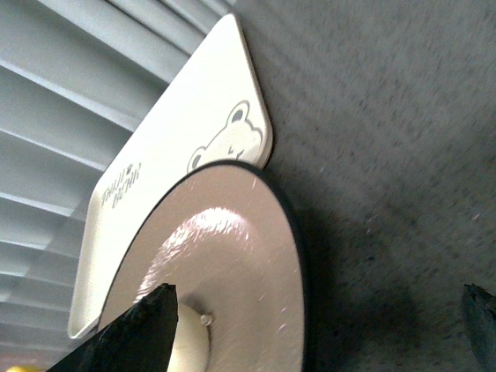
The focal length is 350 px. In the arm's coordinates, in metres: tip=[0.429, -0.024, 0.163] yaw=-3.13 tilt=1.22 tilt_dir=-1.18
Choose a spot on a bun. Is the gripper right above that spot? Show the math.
Bun: at (187, 360)
Where the gripper would land: (424, 335)
Offset right in the picture: about -0.121 m
Offset up in the picture: about -0.004 m
Picture right, in the arm's axes = (cos(yaw), sin(yaw)) = (cos(-3.13), sin(-3.13)) = (-1.000, -0.012)
Picture up, in the arm's axes = (-sin(yaw), cos(yaw)) = (0.012, -1.000)
Move = offset right * picture right + offset up * picture up = -0.121 * (-1.000, -0.012) + (-0.004) * (0.012, -1.000) = (0.121, 0.005) m
Target = tip + move = (0.429, -0.024) + (0.121, 0.005) = (0.550, -0.019) m
Length of the move = sqrt(0.121^2 + 0.005^2) = 0.121 m
Lined up (within 0.02 m)? 0.121 >= 0.02, so no
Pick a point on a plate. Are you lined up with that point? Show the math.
Plate: at (237, 265)
Where the gripper would land: (424, 335)
Offset right in the picture: about -0.097 m
Offset up in the picture: about 0.050 m
Picture right, in the arm's axes = (cos(yaw), sin(yaw)) = (cos(-3.13), sin(-3.13)) = (-1.000, -0.012)
Picture up, in the arm's axes = (-sin(yaw), cos(yaw)) = (0.012, -1.000)
Move = offset right * picture right + offset up * picture up = -0.097 * (-1.000, -0.012) + 0.050 * (0.012, -1.000) = (0.098, -0.049) m
Target = tip + move = (0.429, -0.024) + (0.098, -0.049) = (0.527, -0.073) m
Length of the move = sqrt(0.098^2 + (-0.049)^2) = 0.110 m
Lined up (within 0.02 m)? 0.110 >= 0.02, so no
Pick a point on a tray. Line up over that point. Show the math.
Tray: at (176, 167)
Where the gripper would land: (424, 335)
Offset right in the picture: about -0.234 m
Offset up in the picture: about 0.206 m
Picture right, in the arm's axes = (cos(yaw), sin(yaw)) = (cos(-3.13), sin(-3.13)) = (-1.000, -0.012)
Picture up, in the arm's axes = (-sin(yaw), cos(yaw)) = (0.012, -1.000)
Move = offset right * picture right + offset up * picture up = -0.234 * (-1.000, -0.012) + 0.206 * (0.012, -1.000) = (0.236, -0.203) m
Target = tip + move = (0.429, -0.024) + (0.236, -0.203) = (0.665, -0.227) m
Length of the move = sqrt(0.236^2 + (-0.203)^2) = 0.311 m
Lined up already (within 0.02 m)? 0.311 >= 0.02, so no
